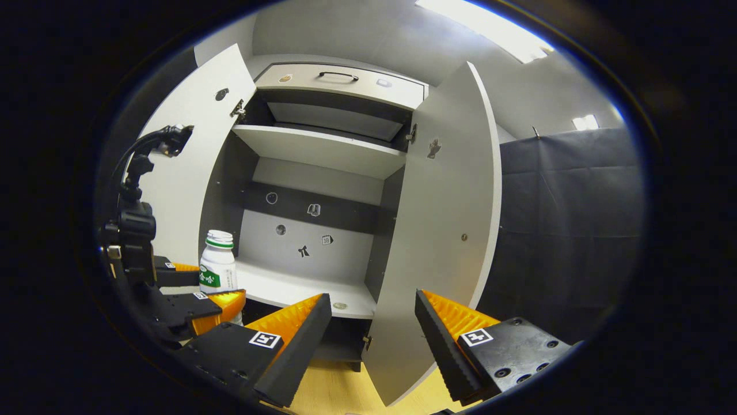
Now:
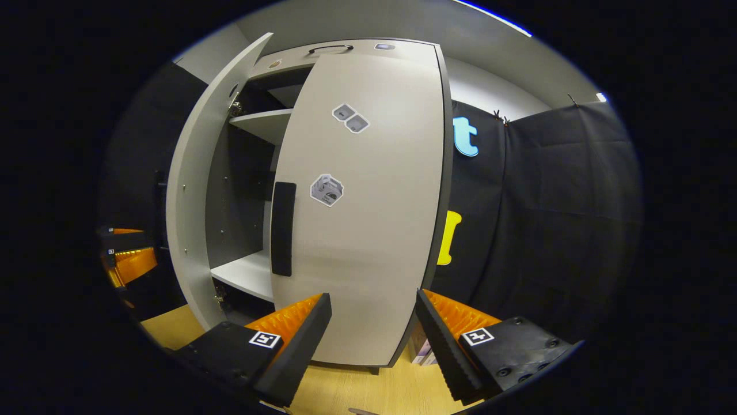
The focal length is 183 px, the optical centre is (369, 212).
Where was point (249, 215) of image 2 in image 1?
[230, 222]
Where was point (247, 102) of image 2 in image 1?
[250, 111]
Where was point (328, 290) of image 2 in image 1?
[326, 292]
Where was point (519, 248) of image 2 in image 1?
hidden
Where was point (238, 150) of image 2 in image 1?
[231, 156]
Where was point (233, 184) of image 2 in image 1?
[223, 190]
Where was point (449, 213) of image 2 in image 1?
hidden
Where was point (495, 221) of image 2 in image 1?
hidden
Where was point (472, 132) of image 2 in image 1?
hidden
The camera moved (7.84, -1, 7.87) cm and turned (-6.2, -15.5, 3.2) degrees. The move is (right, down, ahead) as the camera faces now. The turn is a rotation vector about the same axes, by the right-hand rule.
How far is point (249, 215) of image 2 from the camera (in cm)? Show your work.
Match in image 1: (230, 222)
Lens distortion: too large to triangulate
Depth ≈ 48.9 cm
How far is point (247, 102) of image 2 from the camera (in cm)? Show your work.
Match in image 1: (250, 111)
Lens distortion: too large to triangulate
Depth ≈ 32.8 cm
